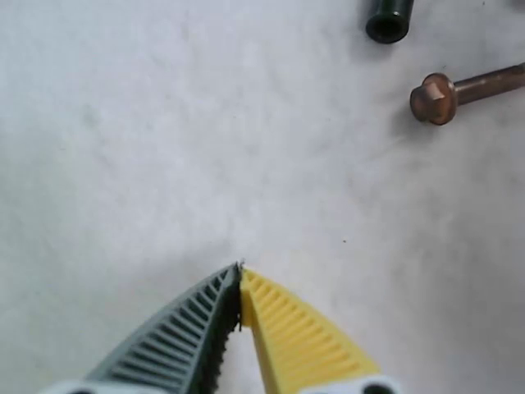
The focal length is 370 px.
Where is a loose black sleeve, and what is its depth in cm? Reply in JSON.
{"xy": [388, 18], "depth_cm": 16.2}
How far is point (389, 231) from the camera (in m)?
0.148
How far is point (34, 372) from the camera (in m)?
0.140
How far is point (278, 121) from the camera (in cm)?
16.2
